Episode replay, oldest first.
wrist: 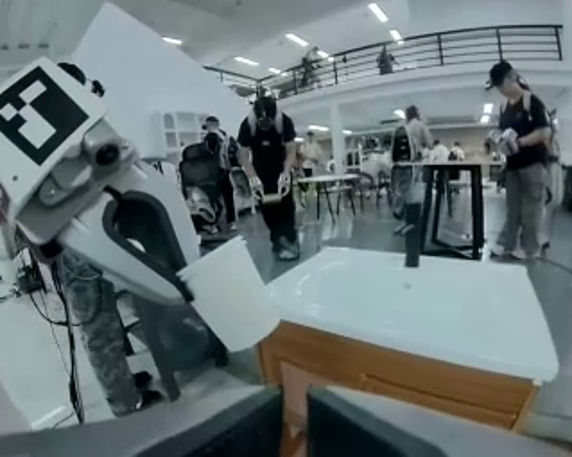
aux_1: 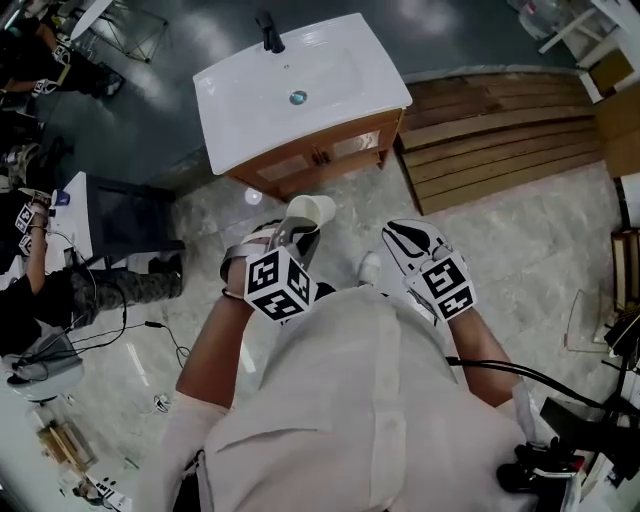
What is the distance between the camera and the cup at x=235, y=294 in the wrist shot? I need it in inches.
~8.1 inches.
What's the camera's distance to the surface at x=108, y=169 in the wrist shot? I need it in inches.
~7.1 inches.
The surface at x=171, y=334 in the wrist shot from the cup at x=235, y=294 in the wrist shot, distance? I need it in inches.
~58.3 inches.
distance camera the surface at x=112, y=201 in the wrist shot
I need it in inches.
~7.3 inches.
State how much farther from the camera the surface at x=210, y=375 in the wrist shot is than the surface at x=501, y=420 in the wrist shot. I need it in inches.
~41.0 inches.
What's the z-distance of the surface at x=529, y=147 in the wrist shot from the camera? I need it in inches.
~57.4 inches.
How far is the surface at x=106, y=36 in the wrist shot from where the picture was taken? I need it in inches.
~113.9 inches.
